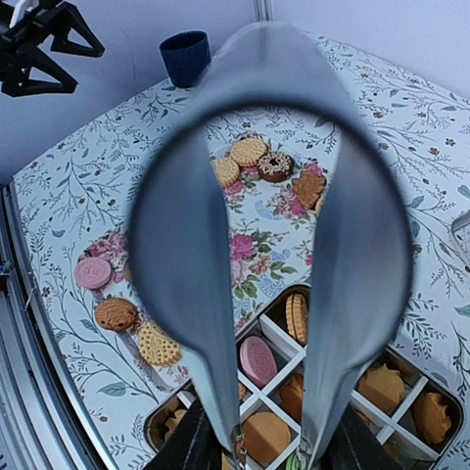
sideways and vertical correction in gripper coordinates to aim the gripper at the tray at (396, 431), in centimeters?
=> Right 9.1 centimetres and down 12.2 centimetres.
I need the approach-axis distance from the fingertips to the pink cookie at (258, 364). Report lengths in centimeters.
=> 11.4 centimetres.
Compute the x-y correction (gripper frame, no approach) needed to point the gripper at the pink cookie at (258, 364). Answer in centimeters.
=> Left 0.6 centimetres and down 10.7 centimetres.
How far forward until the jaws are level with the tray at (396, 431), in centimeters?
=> 5.4 centimetres.
